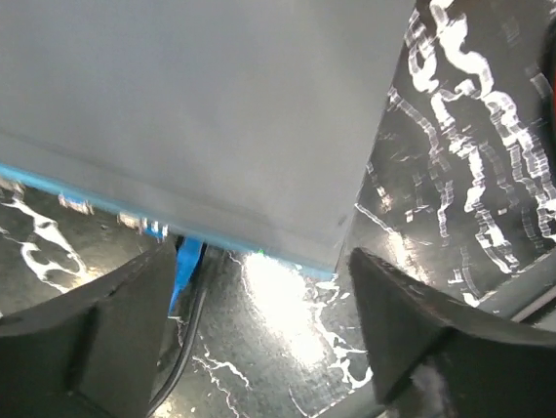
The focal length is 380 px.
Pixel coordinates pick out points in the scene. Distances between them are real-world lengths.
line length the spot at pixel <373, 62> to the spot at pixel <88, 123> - 169 millimeters.
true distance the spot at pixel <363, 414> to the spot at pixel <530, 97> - 291 millimeters.
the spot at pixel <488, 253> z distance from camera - 308 millimeters.
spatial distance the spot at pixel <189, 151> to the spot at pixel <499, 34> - 282 millimeters.
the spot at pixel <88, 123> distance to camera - 192 millimeters.
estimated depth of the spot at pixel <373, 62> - 235 millimeters.
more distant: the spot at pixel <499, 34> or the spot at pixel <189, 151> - The spot at pixel <499, 34>.
